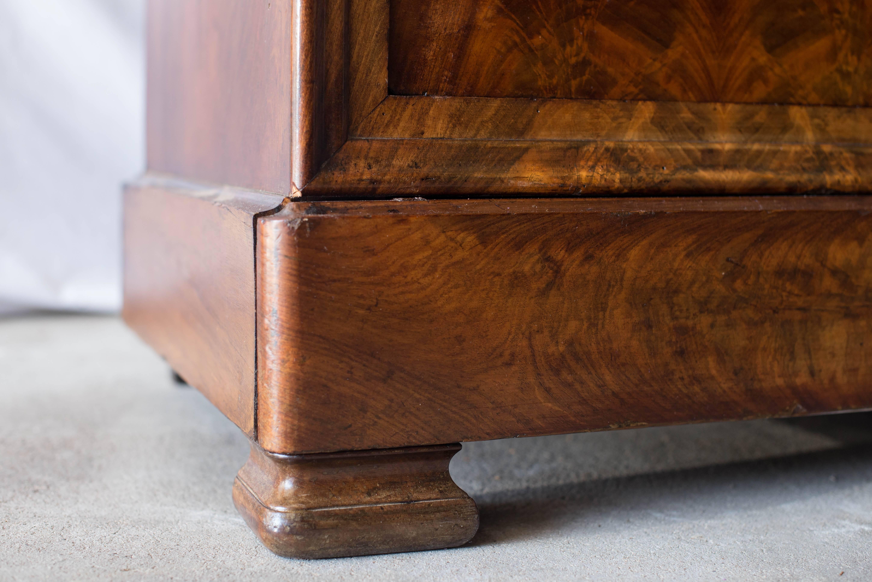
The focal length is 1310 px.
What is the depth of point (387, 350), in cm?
66.9
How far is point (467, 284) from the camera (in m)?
0.677
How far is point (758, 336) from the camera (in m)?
0.734
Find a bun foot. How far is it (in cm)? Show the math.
Position in the image: (355, 502)
Edges: (233, 498), (473, 504)
Span in pixels = √((473 - 233)² + (504 - 498)²) = 240 px
True span ≈ 12.5 cm
Depth = focal length · true span / span in pixels = 1310 · 12.5 / 240 = 68.2 cm
